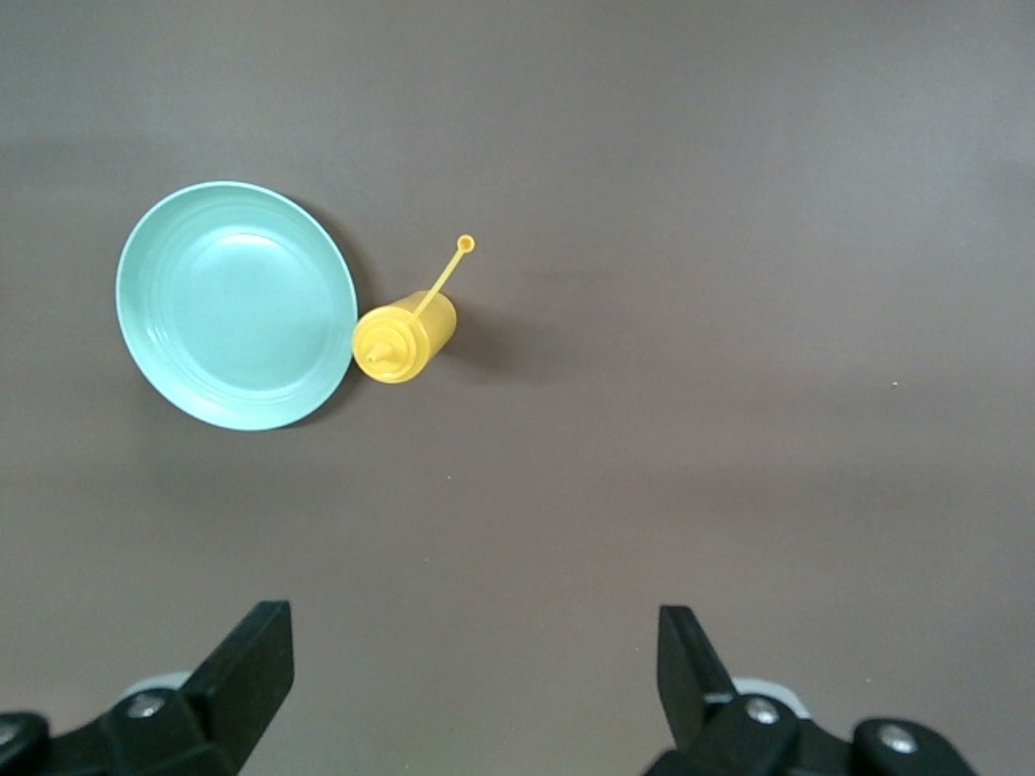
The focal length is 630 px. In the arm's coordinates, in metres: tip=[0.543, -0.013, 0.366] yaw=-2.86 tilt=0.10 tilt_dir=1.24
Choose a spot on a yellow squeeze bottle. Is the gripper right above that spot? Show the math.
Yellow squeeze bottle: pixel (400, 335)
Spot straight below the gripper: (530, 374)
Offset right in the image ≈ -0.072 m
Offset up in the image ≈ 0.051 m
Image right, in the arm's axes = (cos(yaw), sin(yaw)) = (cos(-2.86), sin(-2.86)) = (-0.961, -0.278)
Image up, in the arm's axes = (-sin(yaw), cos(yaw)) = (0.278, -0.961)
Move = offset right × image right + offset up × image up = -0.072 × (-0.961, -0.278) + 0.051 × (0.278, -0.961) = (0.083, -0.029) m
Target = tip + move = (0.543, -0.013) + (0.083, -0.029) = (0.626, -0.042) m
Length of the move = √(0.083² + (-0.029)²) = 0.088 m
Lined up (within 0.02 m)? 0.088 ≥ 0.02, so no
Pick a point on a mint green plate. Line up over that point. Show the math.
Mint green plate: pixel (235, 295)
Spot straight below the gripper: (530, 374)
Offset right in the image ≈ -0.245 m
Offset up in the image ≈ 0.069 m
Image right, in the arm's axes = (cos(yaw), sin(yaw)) = (cos(-2.86), sin(-2.86)) = (-0.961, -0.278)
Image up, in the arm's axes = (-sin(yaw), cos(yaw)) = (0.278, -0.961)
Move = offset right × image right + offset up × image up = -0.245 × (-0.961, -0.278) + 0.069 × (0.278, -0.961) = (0.255, 0.002) m
Target = tip + move = (0.543, -0.013) + (0.255, 0.002) = (0.798, -0.011) m
Length of the move = √(0.255² + 0.002²) = 0.255 m
Lined up to begin with (within 0.02 m)? 0.255 ≥ 0.02, so no
